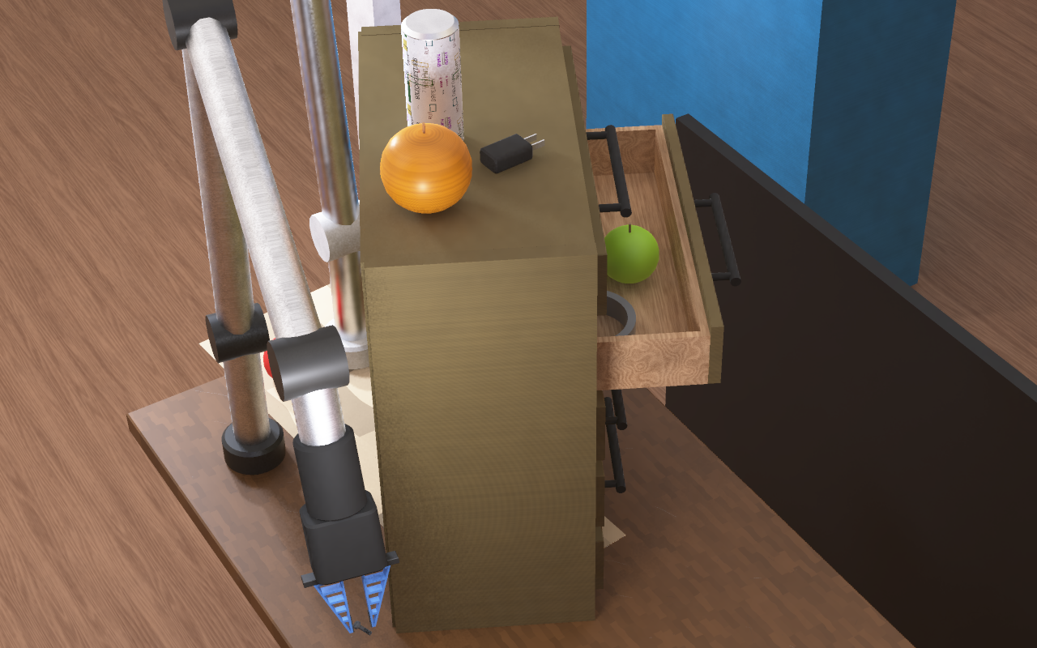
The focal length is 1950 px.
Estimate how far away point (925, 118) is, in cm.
329.0
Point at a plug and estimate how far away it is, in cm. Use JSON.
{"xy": [509, 152], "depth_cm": 182.4}
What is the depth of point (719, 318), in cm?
183.1
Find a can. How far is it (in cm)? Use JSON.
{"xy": [433, 69], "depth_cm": 178.8}
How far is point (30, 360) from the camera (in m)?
3.421
